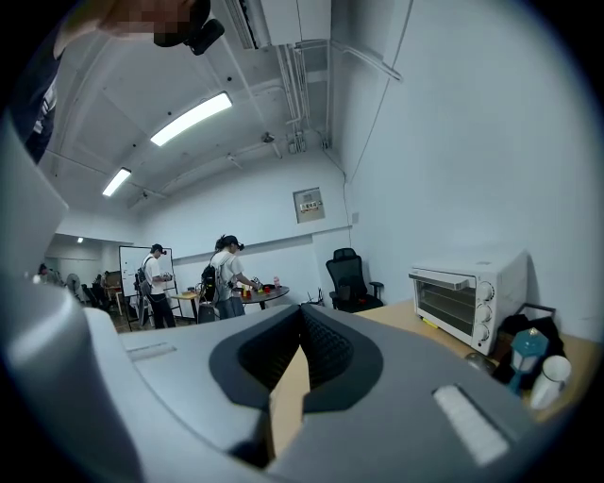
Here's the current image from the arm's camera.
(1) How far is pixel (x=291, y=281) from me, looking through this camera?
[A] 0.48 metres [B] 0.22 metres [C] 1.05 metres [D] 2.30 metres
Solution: [D] 2.30 metres
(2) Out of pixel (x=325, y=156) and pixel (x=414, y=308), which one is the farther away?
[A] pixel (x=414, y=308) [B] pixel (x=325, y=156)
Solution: [B] pixel (x=325, y=156)
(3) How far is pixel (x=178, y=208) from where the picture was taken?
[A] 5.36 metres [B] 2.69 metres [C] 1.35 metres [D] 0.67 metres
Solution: [B] 2.69 metres
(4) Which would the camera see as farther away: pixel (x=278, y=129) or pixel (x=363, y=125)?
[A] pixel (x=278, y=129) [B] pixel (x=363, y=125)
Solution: [A] pixel (x=278, y=129)
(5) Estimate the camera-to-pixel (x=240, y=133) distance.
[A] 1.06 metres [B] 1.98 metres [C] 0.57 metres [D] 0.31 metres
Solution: [B] 1.98 metres
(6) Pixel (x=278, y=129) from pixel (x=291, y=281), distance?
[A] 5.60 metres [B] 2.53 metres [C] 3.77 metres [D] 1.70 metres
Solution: [B] 2.53 metres
